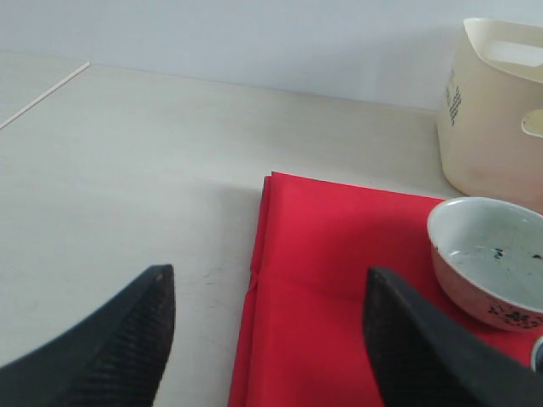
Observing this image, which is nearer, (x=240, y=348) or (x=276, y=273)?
(x=240, y=348)

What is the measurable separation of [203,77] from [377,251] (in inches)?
17.17

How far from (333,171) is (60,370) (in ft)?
1.442

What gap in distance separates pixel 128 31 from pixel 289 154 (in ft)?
1.121

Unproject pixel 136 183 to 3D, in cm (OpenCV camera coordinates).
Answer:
(-14.1, -2.1, 43.9)

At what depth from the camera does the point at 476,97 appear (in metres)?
0.416

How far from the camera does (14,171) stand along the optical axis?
435 mm

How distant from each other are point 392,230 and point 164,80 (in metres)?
0.444

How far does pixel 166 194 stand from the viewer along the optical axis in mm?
428

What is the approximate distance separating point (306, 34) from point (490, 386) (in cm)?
60.7

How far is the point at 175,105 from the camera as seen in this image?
59.1 cm

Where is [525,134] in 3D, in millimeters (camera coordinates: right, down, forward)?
(238, -65, 397)

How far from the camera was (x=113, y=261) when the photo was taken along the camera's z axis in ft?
1.157

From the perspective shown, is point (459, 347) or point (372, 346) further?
point (372, 346)

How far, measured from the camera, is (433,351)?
79 mm

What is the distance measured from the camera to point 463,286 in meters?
0.300

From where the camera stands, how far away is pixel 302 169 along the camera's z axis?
0.490 metres

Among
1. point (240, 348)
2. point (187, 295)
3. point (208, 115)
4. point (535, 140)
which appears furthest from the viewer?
point (208, 115)

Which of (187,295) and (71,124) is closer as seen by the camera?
(187,295)

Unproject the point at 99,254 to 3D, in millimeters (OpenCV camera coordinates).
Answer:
(-145, 43, 357)

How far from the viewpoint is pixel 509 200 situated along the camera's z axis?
1.476ft

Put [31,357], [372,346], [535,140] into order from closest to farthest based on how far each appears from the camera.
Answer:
1. [31,357]
2. [372,346]
3. [535,140]

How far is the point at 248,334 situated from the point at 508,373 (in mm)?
246
